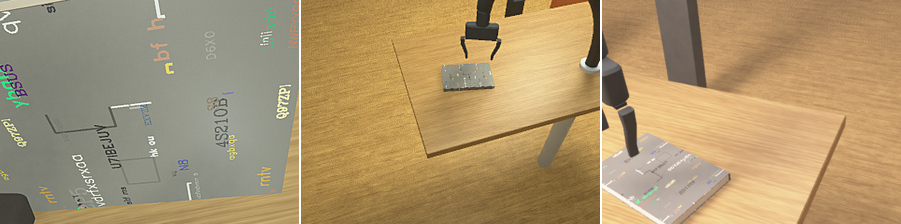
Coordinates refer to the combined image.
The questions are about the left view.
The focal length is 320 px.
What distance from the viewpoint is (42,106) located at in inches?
6.25

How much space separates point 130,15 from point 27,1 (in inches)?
1.75

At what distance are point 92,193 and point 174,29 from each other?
0.413 feet

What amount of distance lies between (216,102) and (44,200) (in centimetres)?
13.6

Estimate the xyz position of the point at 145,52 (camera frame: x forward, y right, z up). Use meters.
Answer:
(0.137, -0.002, 0.025)

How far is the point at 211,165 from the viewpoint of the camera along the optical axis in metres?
0.187

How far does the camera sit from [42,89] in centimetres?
15.1

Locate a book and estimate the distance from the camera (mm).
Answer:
(114,93), 152 mm

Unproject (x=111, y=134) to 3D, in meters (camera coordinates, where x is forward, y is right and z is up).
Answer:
(0.171, -0.020, -0.012)

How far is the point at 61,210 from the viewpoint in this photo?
25.6cm

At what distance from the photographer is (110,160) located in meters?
0.185

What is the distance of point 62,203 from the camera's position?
21.8cm

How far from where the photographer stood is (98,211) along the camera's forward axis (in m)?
0.256

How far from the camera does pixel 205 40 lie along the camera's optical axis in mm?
132
